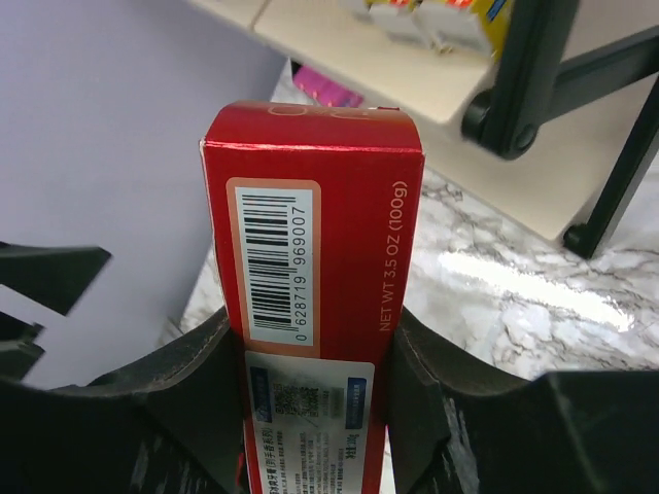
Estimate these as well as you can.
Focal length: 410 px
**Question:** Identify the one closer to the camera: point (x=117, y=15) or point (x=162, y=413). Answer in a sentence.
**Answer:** Between point (x=117, y=15) and point (x=162, y=413), the one more in the foreground is point (x=162, y=413).

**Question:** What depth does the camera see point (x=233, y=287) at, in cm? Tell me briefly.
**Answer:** In camera coordinates, point (x=233, y=287) has a depth of 10.2cm.

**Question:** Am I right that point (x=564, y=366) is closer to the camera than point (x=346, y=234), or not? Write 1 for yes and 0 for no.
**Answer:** 0

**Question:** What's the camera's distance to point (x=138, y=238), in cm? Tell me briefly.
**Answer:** Point (x=138, y=238) is at a depth of 67.5cm.

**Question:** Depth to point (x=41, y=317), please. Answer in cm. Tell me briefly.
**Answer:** The picture puts point (x=41, y=317) at a depth of 61.7cm.

